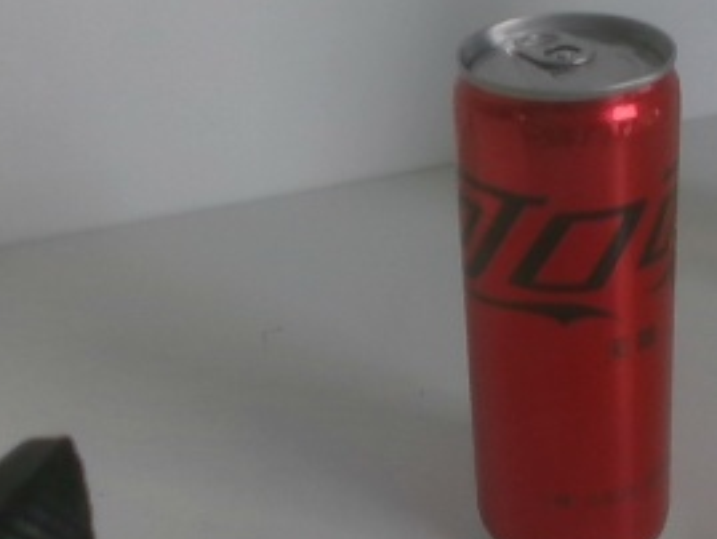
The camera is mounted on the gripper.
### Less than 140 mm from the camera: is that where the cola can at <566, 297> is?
no

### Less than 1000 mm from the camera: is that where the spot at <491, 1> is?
yes

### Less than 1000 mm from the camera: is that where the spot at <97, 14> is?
yes

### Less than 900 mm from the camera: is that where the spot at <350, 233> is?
yes

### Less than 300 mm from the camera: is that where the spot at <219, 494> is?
no

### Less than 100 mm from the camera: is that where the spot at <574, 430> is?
no

